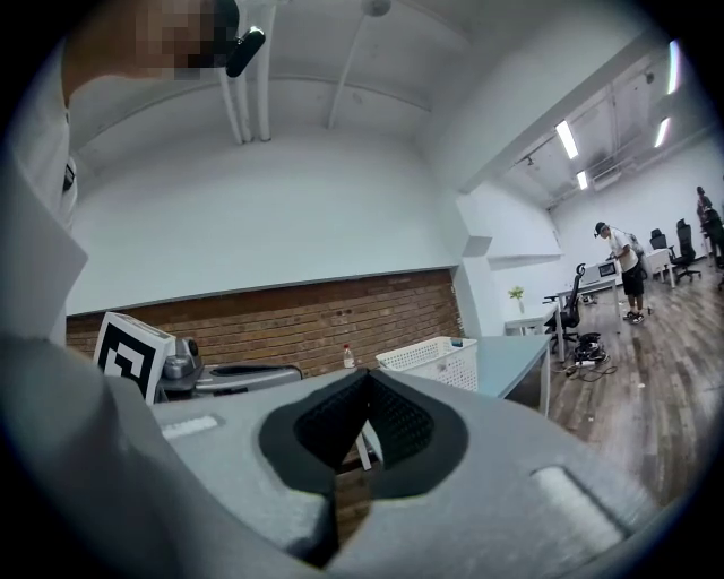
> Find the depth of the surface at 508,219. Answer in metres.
2.15 metres
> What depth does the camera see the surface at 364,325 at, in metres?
1.21 metres
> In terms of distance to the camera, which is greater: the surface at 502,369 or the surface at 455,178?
The surface at 455,178
